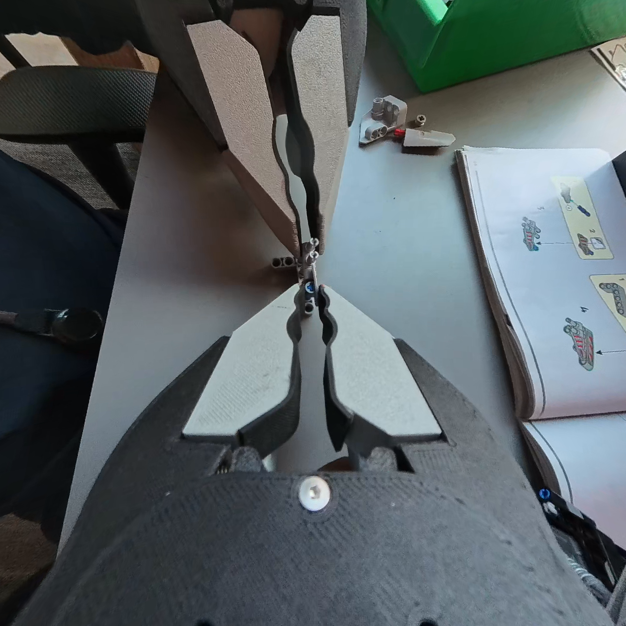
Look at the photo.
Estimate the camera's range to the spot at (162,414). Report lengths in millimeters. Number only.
68
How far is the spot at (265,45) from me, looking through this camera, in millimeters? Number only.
127
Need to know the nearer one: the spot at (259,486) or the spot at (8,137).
spot at (259,486)
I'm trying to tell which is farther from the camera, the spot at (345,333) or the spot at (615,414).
spot at (615,414)
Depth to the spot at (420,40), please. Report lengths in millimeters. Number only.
180
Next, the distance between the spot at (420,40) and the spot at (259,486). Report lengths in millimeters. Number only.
269
